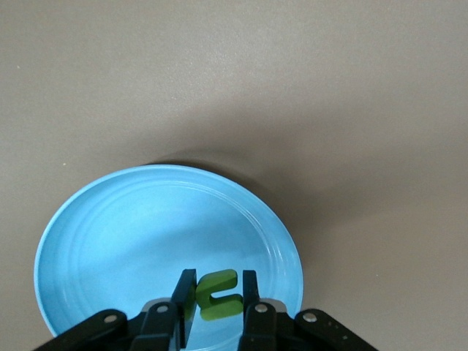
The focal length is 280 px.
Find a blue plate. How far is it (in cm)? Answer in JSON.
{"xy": [118, 245], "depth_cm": 21.8}
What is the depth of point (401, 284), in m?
0.24
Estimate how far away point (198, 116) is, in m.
0.20
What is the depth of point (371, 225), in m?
0.23
